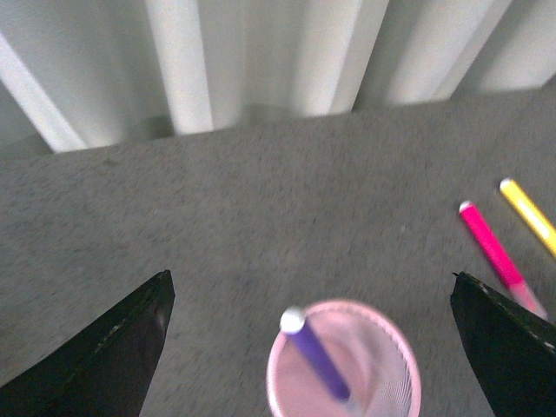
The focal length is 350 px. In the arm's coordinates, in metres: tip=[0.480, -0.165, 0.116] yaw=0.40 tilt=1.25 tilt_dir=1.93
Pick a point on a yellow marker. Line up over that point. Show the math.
Yellow marker: pixel (512, 191)
Where the gripper would land: (262, 397)
Offset right in the image ≈ 0.303 m
Offset up in the image ≈ 0.249 m
Image right, in the arm's axes = (cos(yaw), sin(yaw)) = (cos(0.40), sin(0.40)) = (0.921, 0.389)
Image up, in the arm's axes = (-sin(yaw), cos(yaw)) = (-0.389, 0.921)
Move = offset right * image right + offset up * image up = 0.303 * (0.921, 0.389) + 0.249 * (-0.389, 0.921) = (0.182, 0.347) m
Goal = tip + move = (0.480, -0.165) + (0.182, 0.347) = (0.662, 0.182) m
Length of the move = sqrt(0.182^2 + 0.347^2) = 0.392 m
Lined up already (within 0.02 m)? 0.392 >= 0.02, so no
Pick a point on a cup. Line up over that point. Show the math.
Cup: pixel (342, 334)
Where the gripper would land: (262, 397)
Offset right in the image ≈ 0.052 m
Offset up in the image ≈ 0.042 m
Image right, in the arm's axes = (cos(yaw), sin(yaw)) = (cos(0.40), sin(0.40)) = (0.921, 0.389)
Image up, in the arm's axes = (-sin(yaw), cos(yaw)) = (-0.389, 0.921)
Move = offset right * image right + offset up * image up = 0.052 * (0.921, 0.389) + 0.042 * (-0.389, 0.921) = (0.032, 0.059) m
Goal = tip + move = (0.480, -0.165) + (0.032, 0.059) = (0.512, -0.106) m
Length of the move = sqrt(0.032^2 + 0.059^2) = 0.067 m
Lined up already (within 0.02 m)? 0.067 >= 0.02, so no
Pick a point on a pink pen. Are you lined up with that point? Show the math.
Pink pen: pixel (485, 238)
Where the gripper would land: (262, 397)
Offset right in the image ≈ 0.243 m
Offset up in the image ≈ 0.179 m
Image right, in the arm's axes = (cos(yaw), sin(yaw)) = (cos(0.40), sin(0.40)) = (0.921, 0.389)
Image up, in the arm's axes = (-sin(yaw), cos(yaw)) = (-0.389, 0.921)
Move = offset right * image right + offset up * image up = 0.243 * (0.921, 0.389) + 0.179 * (-0.389, 0.921) = (0.154, 0.259) m
Goal = tip + move = (0.480, -0.165) + (0.154, 0.259) = (0.634, 0.094) m
Length of the move = sqrt(0.154^2 + 0.259^2) = 0.301 m
Lined up (within 0.02 m)? 0.301 >= 0.02, so no
